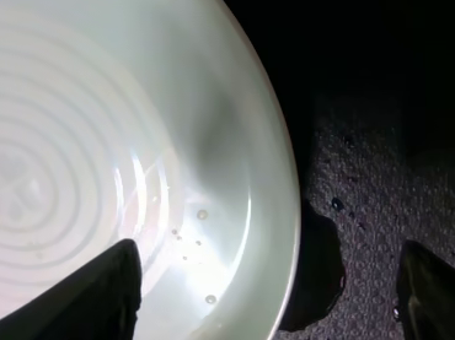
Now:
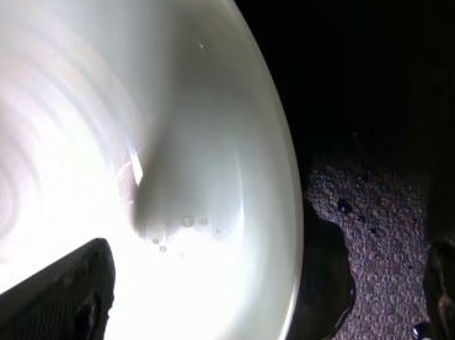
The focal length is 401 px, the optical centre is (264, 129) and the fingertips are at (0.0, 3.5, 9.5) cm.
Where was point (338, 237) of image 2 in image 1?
[332, 230]
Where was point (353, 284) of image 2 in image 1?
[344, 270]
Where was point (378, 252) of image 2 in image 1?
[364, 243]
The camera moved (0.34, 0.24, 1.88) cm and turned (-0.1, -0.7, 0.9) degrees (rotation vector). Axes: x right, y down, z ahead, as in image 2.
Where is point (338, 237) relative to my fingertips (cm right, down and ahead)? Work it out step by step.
Same point in image 1: (332, 230)
Lens distortion: small
Without the rotation = (332, 230) rotated by (0.1, 0.7, -0.9) degrees = (339, 228)
Disparity in y = 228 − 237 = -9 px, too small to triangulate
Depth by eye ≈ 10.2 cm
Right of the camera = (x − centre x) × depth / focal length = (338 − 264) × 10.2 / 401 = 1.9 cm
Down from the camera = (y − centre y) × depth / focal length = (237 − 129) × 10.2 / 401 = 2.7 cm
From the fingertips = (right, down, depth) − fingertips = (1.9, 2.7, 10.2) − (0.0, 3.5, 9.5) = (1.9, -0.8, 0.7) cm
Between the fingers? maybe
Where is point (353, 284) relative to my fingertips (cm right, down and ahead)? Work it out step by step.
Same point in image 1: (344, 270)
Lens distortion: small
Without the rotation = (344, 270) rotated by (0.1, 0.7, -0.9) degrees = (351, 268)
Disparity in y = 268 − 284 = -16 px
Pixels from centre = 268 − 129 = 139 px
Depth = (focal length × move down − pixels from centre × move ahead) / disparity = (401 × 0.24 − 139 × 1.88) / (-16) = (96.24 − 261.32) / (-16) = -165.08 / (-16) = 10.3 cm
Right of the camera = (x − centre x) × depth / focal length = (353 − 264) × 10.3 / 401 = 2.3 cm
Down from the camera = (y − centre y) × depth / focal length = (284 − 129) × 10.3 / 401 = 4.0 cm
From the fingertips = (right, down, depth) − fingertips = (2.3, 4.0, 10.3) − (0.0, 3.5, 9.5) = (2.3, 0.5, 0.8) cm
Between the fingers? maybe
